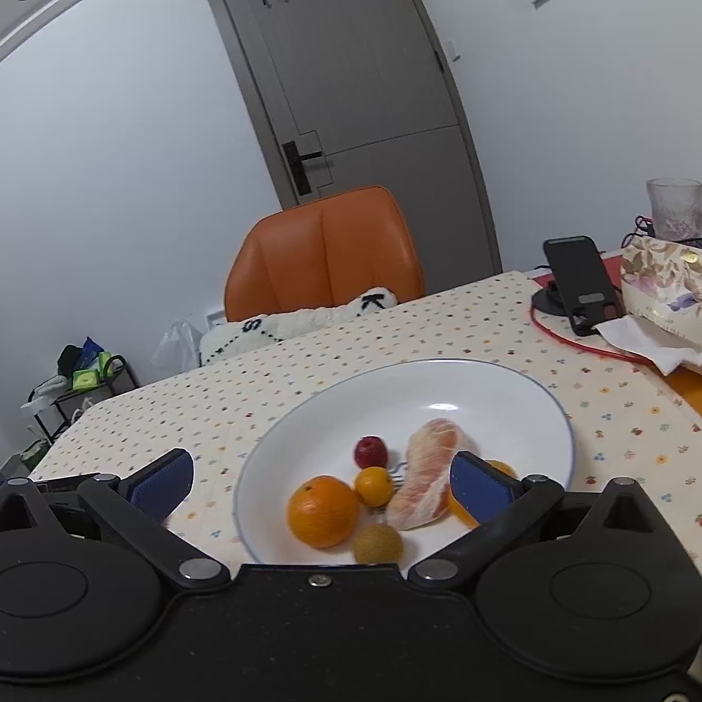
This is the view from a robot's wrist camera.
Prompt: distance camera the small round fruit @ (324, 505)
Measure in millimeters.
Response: 210 millimeters

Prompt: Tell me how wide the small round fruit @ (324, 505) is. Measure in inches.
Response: 1.6 inches

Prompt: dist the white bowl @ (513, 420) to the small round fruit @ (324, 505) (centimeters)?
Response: 13.3 centimeters

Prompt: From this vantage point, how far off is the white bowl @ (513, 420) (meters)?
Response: 0.239 meters

